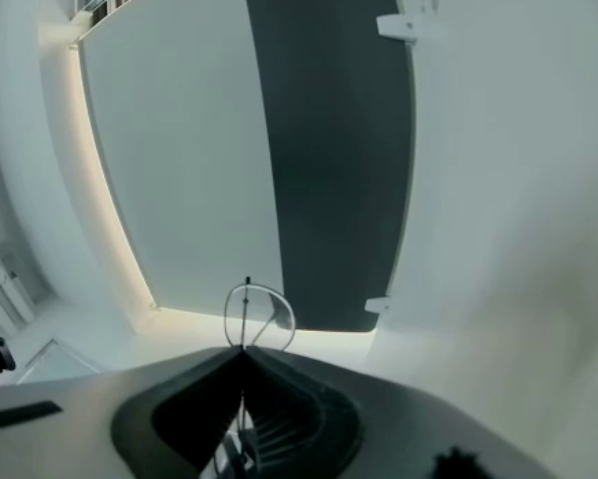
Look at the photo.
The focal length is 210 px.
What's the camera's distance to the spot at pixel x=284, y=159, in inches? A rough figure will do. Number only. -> 14
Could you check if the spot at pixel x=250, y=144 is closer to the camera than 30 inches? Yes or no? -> yes
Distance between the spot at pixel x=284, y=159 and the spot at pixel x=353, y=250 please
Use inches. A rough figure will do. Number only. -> 9
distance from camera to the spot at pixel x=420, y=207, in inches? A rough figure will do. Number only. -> 14
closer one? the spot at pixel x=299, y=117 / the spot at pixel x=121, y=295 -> spot at pixel x=299, y=117
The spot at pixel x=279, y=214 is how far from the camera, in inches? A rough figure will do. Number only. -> 16
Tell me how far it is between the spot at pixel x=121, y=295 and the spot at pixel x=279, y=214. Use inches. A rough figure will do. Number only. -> 35
